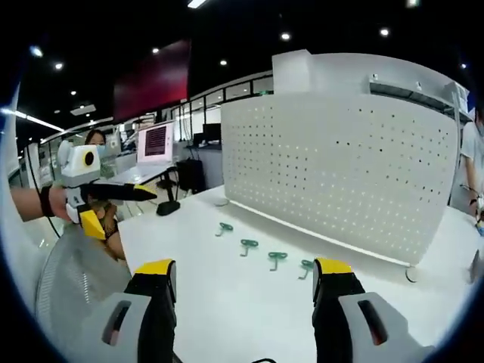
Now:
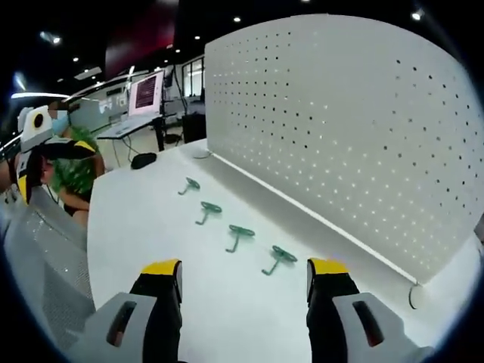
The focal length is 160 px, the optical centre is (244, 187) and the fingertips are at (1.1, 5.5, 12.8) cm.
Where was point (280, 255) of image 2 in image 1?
[307, 266]
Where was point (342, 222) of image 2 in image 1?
[340, 236]
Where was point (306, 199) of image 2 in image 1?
[310, 225]
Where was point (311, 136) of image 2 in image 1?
[307, 172]
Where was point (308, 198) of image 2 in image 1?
[311, 225]
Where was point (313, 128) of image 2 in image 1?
[308, 165]
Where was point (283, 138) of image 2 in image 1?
[286, 179]
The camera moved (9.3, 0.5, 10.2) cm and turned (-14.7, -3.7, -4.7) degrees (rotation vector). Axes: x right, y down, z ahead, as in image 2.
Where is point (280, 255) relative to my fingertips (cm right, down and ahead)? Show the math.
Same point in image 1: (307, 266)
Lens distortion: too large to triangulate
Depth ≈ 22.1 cm
Right of the camera ≈ 5.4 cm
Down from the camera ≈ 10.3 cm
From the fingertips = (right, down, depth) - fingertips = (5.4, 10.3, 22.1) - (1.1, 5.5, 12.8) = (4.3, 4.8, 9.3) cm
Between the fingers? no
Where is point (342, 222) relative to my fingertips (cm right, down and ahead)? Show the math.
Same point in image 1: (340, 236)
Lens distortion: too large to triangulate
Depth ≈ 24.7 cm
Right of the camera ≈ 17.8 cm
Down from the camera ≈ 6.5 cm
From the fingertips = (right, down, depth) - fingertips = (17.8, 6.5, 24.7) - (1.1, 5.5, 12.8) = (16.7, 1.0, 11.9) cm
Between the fingers? no
